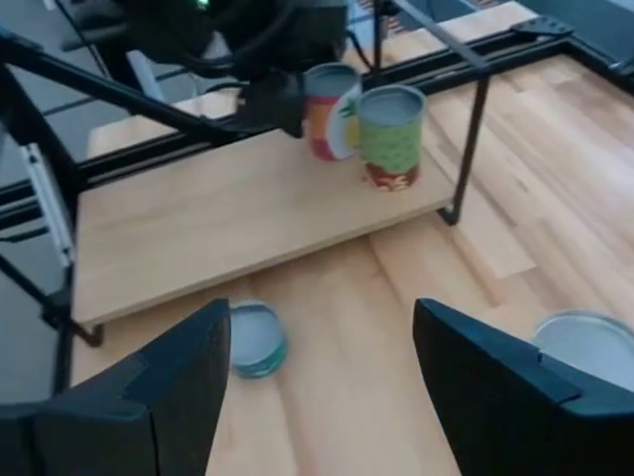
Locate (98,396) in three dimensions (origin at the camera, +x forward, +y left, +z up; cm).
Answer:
(5.8, 3.1, -2.2)

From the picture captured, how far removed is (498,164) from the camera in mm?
524

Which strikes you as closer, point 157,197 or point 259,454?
point 259,454

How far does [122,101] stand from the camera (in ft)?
1.598

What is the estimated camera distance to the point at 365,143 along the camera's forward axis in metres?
0.420

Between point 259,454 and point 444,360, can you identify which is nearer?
point 444,360

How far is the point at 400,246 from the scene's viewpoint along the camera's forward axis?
0.464m

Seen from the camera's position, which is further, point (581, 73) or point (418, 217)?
point (581, 73)

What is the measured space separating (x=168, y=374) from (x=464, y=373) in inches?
2.18

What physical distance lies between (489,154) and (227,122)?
35.8 cm

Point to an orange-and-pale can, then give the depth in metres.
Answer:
(329, 113), 0.458 metres

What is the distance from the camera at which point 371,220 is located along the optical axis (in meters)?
0.433

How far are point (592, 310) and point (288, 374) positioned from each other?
27.6 cm

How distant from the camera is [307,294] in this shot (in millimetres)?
439

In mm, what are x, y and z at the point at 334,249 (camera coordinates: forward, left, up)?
(471, -18, -12)

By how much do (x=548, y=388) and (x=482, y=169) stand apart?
1.624 ft

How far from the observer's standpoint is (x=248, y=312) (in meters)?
0.398

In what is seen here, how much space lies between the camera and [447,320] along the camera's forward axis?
0.093m
